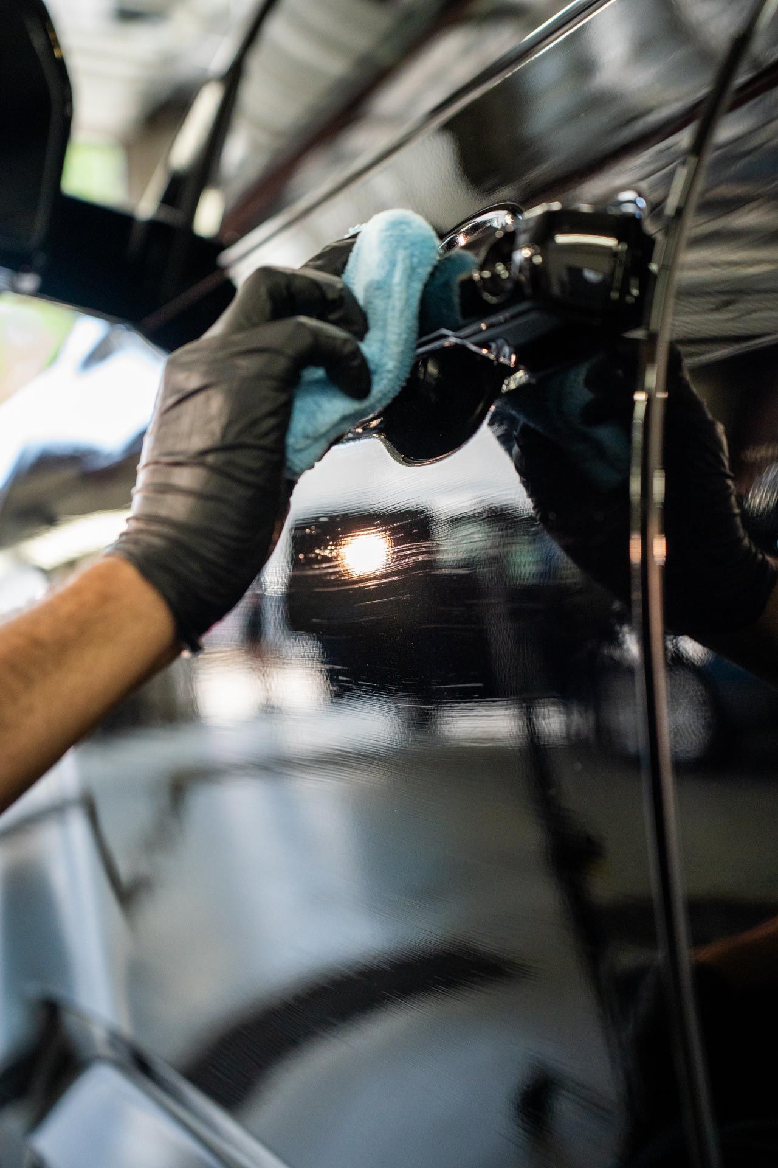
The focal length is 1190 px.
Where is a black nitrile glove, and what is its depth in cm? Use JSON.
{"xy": [234, 439], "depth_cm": 52.7}
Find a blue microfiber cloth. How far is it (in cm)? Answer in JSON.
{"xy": [389, 327], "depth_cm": 53.3}
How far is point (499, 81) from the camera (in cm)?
55.8
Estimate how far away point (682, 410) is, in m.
0.455
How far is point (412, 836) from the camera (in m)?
0.551
